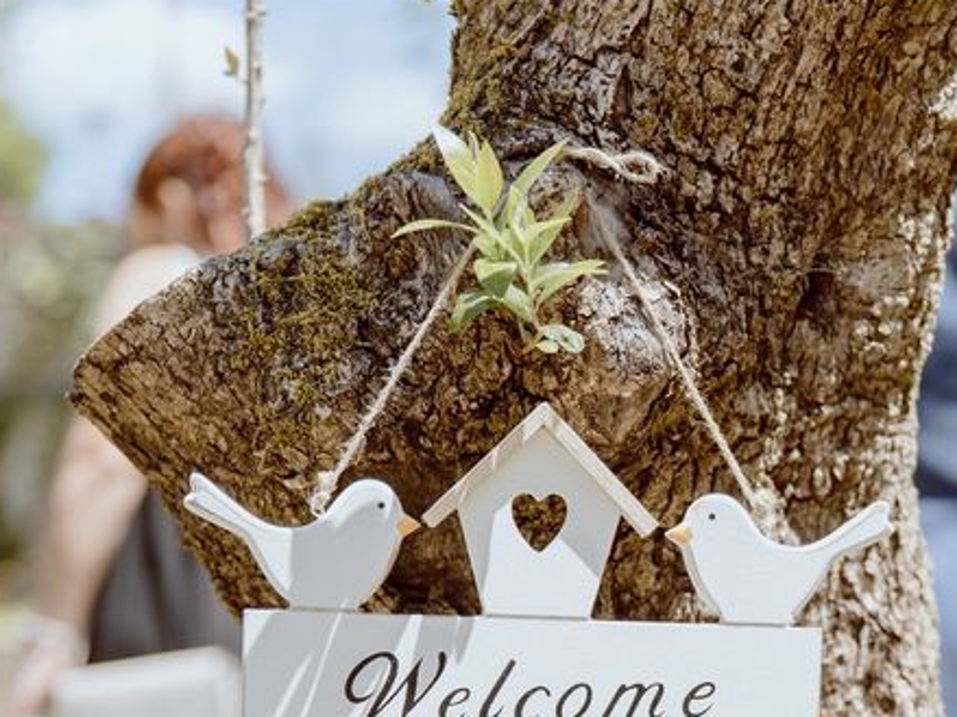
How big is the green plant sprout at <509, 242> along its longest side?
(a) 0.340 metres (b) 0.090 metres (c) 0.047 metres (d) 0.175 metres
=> b
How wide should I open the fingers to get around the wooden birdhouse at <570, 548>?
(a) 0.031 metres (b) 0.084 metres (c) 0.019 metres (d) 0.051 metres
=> b
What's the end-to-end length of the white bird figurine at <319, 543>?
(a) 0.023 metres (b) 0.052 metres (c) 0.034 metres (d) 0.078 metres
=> d
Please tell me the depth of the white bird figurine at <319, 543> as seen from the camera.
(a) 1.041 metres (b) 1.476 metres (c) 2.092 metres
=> a
